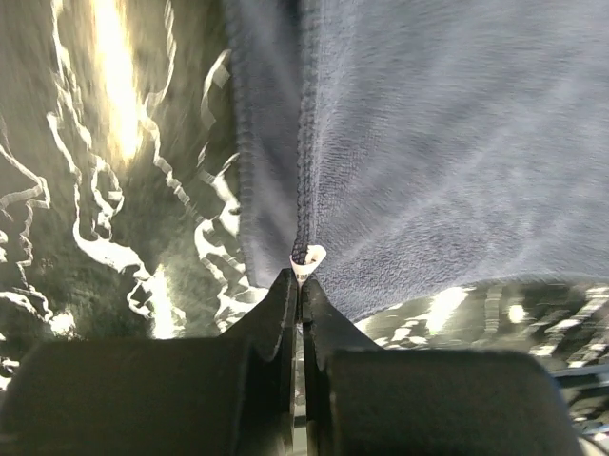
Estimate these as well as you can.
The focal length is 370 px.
**The small white tag seen at (309,259) — depth? Report lengths in centimetres. Leave out the unit.**
13.8

**Checking: how far is the point at (145,217) from the small white tag seen at (309,259)? Report lengths in centimetres. Leave out the unit.**
8.5

**please estimate depth for the towel seen at (428,142)
Report lengths in centimetres. Leave out the unit.**
16.8

**So how far away from us is the point at (145,217) in this picture? Report lengths in centimetres. Leave out the unit.**
17.2

**Depth reading at the point at (444,207)? Report lengths in centimetres. Leave out the unit.**
19.3

**How far does the point at (134,219) lie from the point of view of this shot? Report lengths in centimetres. Leave out the unit.**
17.2

**What's the distance from my viewpoint to the point at (181,289)? Report lengths in centimetres. Leave out the unit.**
20.4

